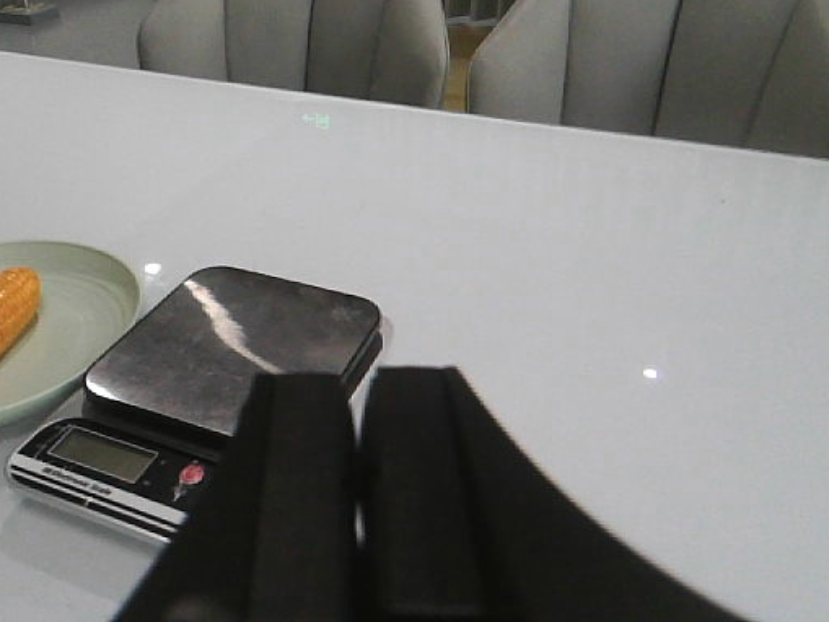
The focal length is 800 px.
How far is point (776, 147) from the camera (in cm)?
98.6
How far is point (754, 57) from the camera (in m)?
1.01
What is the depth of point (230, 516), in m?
0.08
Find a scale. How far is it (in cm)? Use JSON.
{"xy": [124, 458], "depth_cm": 40.9}
